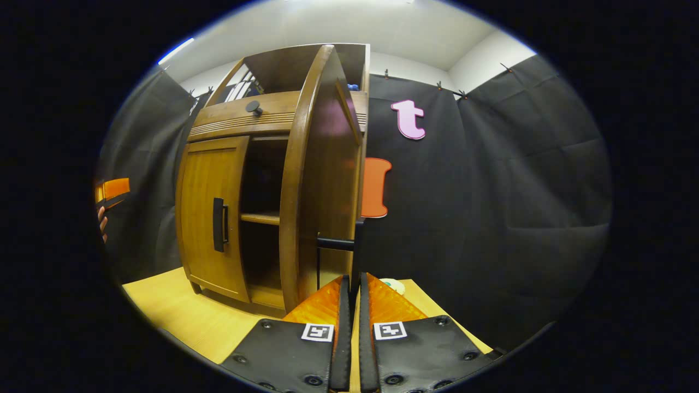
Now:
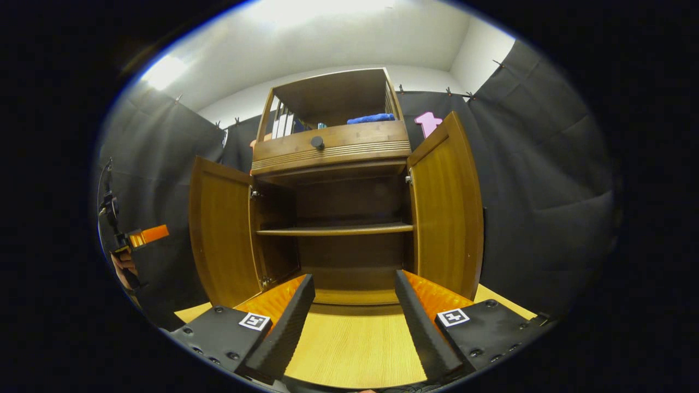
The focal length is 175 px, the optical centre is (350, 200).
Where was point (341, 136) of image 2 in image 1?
[284, 102]
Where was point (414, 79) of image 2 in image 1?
[407, 71]
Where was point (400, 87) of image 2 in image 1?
[385, 72]
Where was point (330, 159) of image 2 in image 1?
[263, 127]
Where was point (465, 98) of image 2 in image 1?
[456, 96]
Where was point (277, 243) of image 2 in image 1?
hidden
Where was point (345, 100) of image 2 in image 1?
hidden
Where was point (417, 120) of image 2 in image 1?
[394, 106]
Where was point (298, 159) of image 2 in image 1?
[232, 125]
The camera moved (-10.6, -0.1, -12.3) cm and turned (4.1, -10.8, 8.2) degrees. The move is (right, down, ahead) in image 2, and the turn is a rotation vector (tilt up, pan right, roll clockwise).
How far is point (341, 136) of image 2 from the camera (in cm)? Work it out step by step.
Same point in image 1: (284, 102)
Lens distortion: too large to triangulate
Depth ~ 53.6 cm
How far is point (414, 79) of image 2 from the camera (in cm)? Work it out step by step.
Same point in image 1: (407, 71)
Lens distortion: too large to triangulate
Depth ~ 103.9 cm
